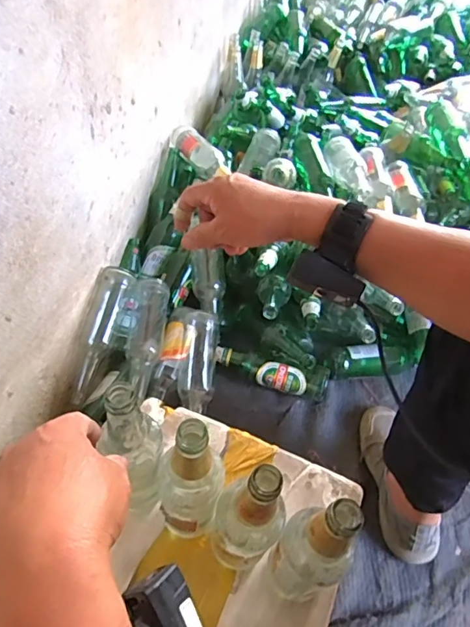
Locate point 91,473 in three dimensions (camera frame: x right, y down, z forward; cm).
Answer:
(-8.0, 8.9, 27.0)

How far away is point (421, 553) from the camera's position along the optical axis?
0.802 meters

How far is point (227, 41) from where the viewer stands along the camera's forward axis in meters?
1.382

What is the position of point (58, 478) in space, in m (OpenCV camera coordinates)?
(-0.095, 0.088, 0.260)

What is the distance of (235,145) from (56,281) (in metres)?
0.618

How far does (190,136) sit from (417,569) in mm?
965

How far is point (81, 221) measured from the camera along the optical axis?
32.00 inches

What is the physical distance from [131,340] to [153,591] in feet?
2.283

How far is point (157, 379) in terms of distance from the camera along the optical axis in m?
0.948

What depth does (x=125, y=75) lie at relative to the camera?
83.8 centimetres

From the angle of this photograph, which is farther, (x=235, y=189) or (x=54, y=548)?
(x=235, y=189)

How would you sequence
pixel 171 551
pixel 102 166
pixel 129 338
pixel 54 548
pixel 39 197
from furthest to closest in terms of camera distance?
pixel 129 338 → pixel 102 166 → pixel 39 197 → pixel 171 551 → pixel 54 548

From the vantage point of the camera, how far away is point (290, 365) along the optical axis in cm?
93.1

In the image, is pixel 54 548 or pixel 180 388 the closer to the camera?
pixel 54 548

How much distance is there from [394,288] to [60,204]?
20.39 inches

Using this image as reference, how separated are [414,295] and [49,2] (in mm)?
555

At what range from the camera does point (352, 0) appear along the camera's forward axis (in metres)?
1.772

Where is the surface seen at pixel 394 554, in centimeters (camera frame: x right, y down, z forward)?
(26.5, 40.1, 80.9)

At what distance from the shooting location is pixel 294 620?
1.800 feet

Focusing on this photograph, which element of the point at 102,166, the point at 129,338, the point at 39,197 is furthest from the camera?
the point at 129,338

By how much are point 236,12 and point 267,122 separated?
0.450 meters

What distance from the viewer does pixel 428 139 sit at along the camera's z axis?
1091 millimetres

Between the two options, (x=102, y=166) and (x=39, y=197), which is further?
(x=102, y=166)
